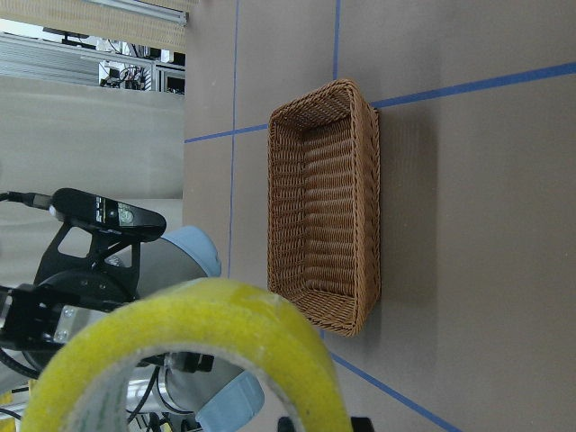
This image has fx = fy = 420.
The z-distance from the camera to the spot at pixel (x=344, y=280) is 630 millimeters.
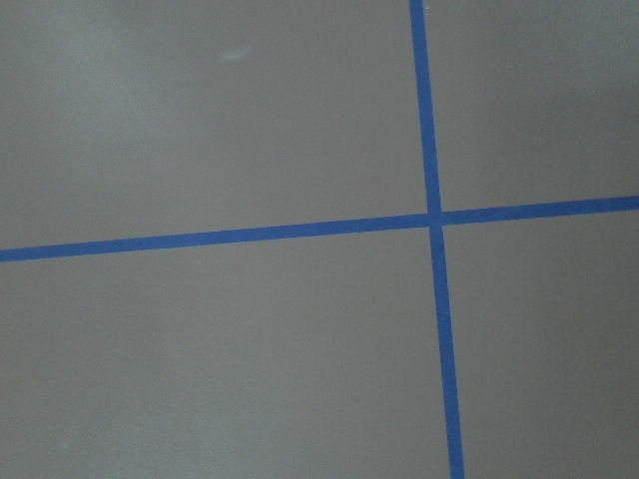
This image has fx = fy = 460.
The z-distance from the camera to the spot at pixel (x=523, y=334) is 340 millimeters.
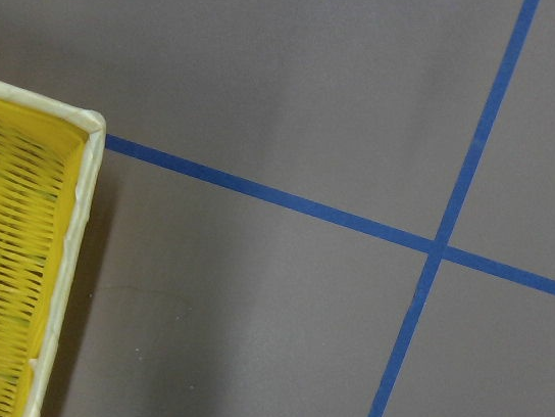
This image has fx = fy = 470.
The z-distance from the camera to the spot at pixel (x=309, y=154) is 326 millimeters.
